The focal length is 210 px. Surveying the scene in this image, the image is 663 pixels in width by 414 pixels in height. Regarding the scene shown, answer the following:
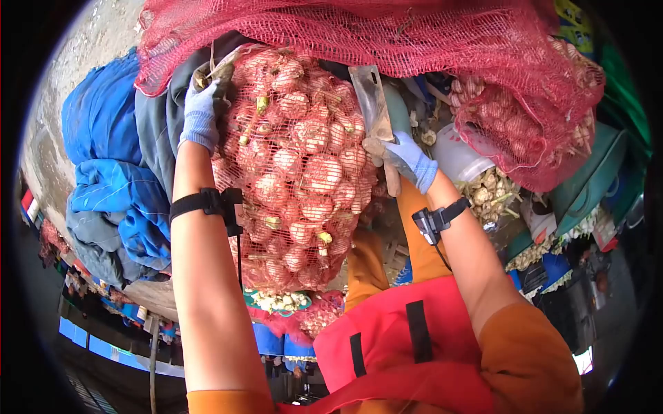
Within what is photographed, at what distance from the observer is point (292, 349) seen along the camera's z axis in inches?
86.96

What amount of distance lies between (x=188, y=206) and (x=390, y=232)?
963mm

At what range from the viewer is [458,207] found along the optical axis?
29.4cm

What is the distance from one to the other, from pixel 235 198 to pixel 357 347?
35.3 centimetres

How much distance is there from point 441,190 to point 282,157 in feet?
0.804

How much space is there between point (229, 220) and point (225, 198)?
0.032 metres

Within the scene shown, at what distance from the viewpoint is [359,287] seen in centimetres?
60.2

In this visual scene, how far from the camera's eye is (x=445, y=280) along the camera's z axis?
0.365 metres

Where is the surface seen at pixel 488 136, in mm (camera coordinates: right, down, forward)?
(354, -170, 384)

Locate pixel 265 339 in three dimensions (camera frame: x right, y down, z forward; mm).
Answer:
(-960, 1724, 2292)

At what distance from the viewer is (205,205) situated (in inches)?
8.52

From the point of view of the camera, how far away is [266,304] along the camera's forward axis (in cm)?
123.5

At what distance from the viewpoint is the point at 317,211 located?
1.054 ft

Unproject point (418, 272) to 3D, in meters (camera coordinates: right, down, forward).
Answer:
(0.182, 0.143, 0.440)

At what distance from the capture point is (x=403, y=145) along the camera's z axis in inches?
12.39

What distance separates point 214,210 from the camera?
0.745 ft
